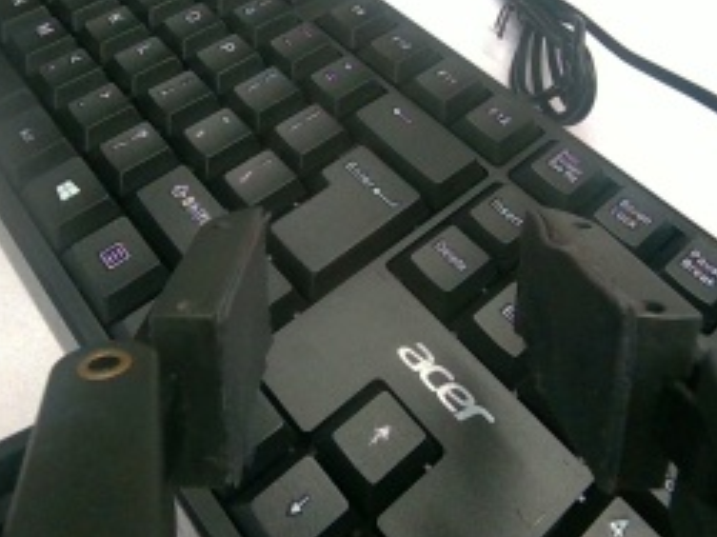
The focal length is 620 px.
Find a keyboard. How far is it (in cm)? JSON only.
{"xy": [172, 78], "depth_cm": 17.0}
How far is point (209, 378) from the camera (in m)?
0.07
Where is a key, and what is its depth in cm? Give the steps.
Pixel: (347, 224)
Endpoints: (283, 265), (395, 177)
Size in the image = √((395 − 283)² + (265 − 177)²) = 142 px
Real size ≈ 3.5 cm
Distance from the camera = focal length × real size ÷ size in the image = 620 × 3.5 ÷ 142 = 15.3 cm
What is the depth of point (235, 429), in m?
0.08
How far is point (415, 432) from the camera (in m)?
0.12
